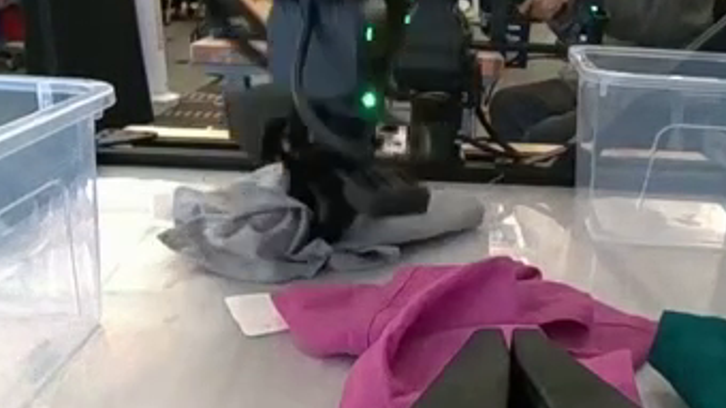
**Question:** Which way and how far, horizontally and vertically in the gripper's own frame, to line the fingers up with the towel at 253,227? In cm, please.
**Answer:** Left: 15.3cm, down: 10.4cm

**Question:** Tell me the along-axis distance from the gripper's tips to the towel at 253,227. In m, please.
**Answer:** Approx. 0.378m

